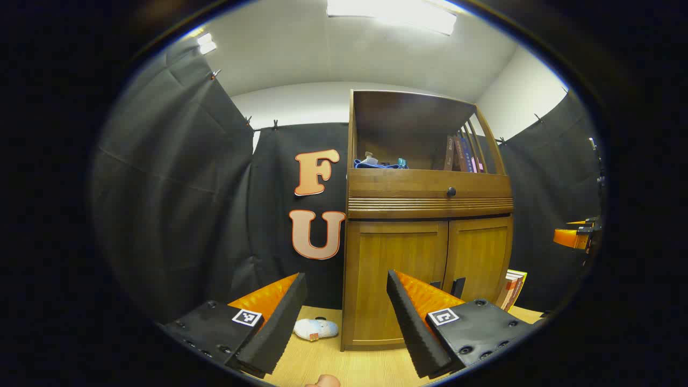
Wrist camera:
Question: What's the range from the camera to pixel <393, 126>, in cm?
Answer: around 82 centimetres

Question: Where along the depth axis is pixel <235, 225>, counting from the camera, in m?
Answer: around 0.79 metres

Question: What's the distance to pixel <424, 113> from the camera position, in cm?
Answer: around 69 centimetres

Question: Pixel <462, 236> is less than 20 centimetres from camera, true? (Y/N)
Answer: N

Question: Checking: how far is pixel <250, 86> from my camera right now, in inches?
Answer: around 79 inches

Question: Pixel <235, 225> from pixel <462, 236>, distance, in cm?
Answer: around 101 centimetres

